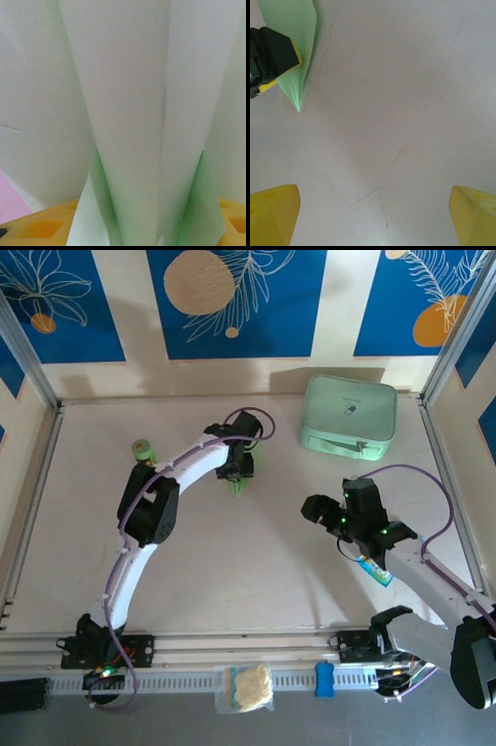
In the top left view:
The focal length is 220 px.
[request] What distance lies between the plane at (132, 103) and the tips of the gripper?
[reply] I'd put it at 49 mm.
